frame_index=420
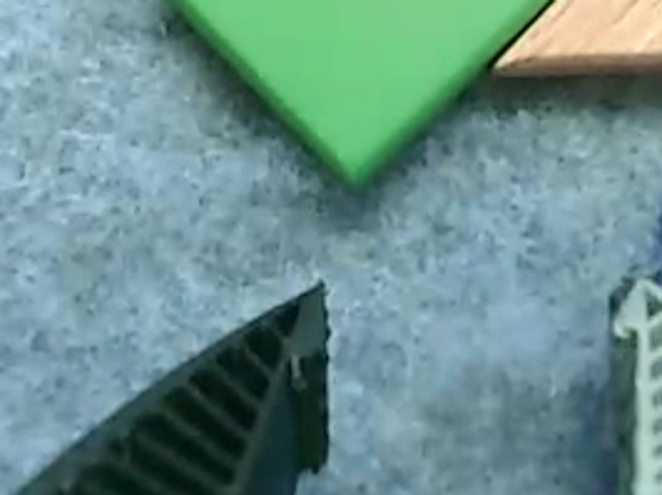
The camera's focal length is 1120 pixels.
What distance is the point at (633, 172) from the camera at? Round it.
roughly 13 centimeters

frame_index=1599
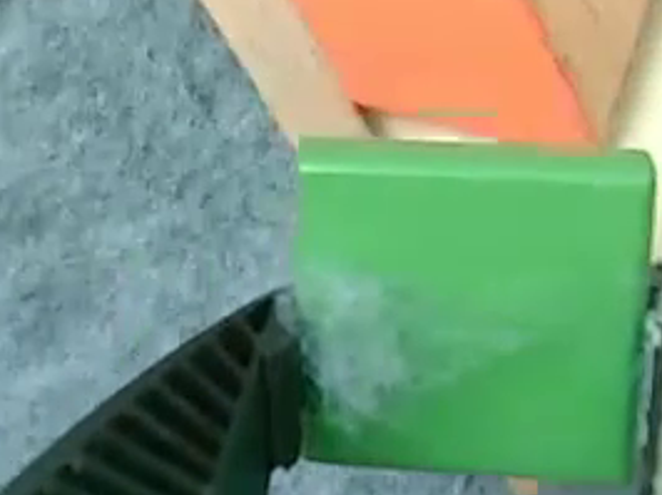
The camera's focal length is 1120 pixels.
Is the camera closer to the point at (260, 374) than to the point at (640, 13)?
yes

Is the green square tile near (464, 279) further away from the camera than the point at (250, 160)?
no

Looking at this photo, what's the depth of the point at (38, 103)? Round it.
roughly 16 centimeters

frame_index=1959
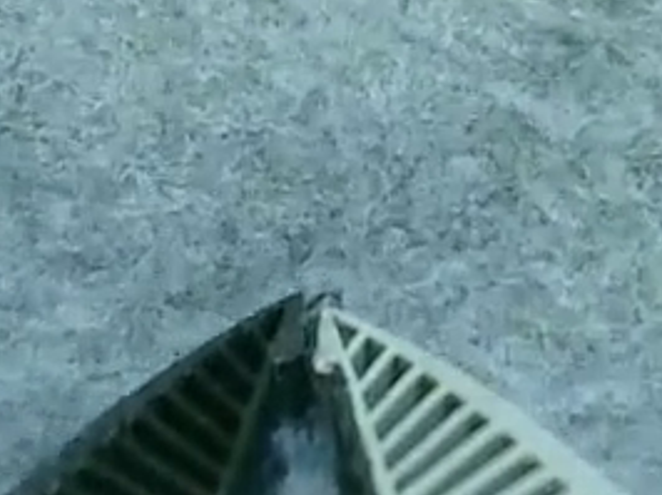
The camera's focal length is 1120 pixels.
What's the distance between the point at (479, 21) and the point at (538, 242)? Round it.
roughly 4 centimeters

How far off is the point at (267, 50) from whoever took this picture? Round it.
roughly 17 centimeters

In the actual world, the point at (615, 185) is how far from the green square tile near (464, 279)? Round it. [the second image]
roughly 2 centimeters

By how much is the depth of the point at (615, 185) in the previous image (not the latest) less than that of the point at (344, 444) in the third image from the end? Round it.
2 centimeters

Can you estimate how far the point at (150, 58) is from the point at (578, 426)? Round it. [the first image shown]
roughly 7 centimeters

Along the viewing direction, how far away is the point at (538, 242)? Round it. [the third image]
roughly 17 centimeters

